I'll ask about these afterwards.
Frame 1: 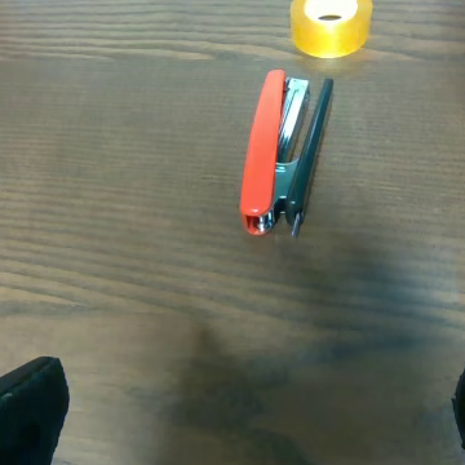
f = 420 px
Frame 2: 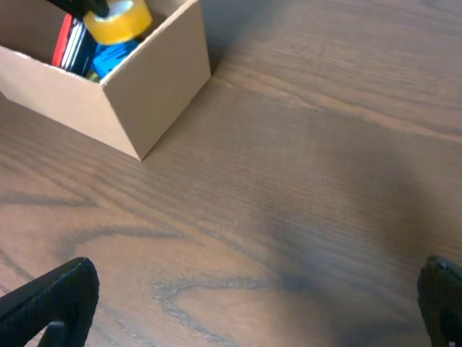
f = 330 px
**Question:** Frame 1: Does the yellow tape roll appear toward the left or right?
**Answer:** Right

